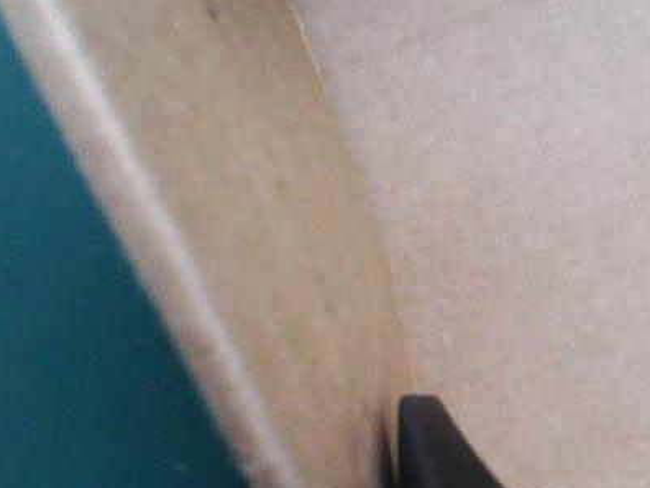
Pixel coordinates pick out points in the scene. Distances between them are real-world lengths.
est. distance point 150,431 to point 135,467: 1 cm
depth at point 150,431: 18 cm
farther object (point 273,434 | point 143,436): point 143,436
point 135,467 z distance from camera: 18 cm
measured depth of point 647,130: 15 cm
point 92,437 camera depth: 18 cm
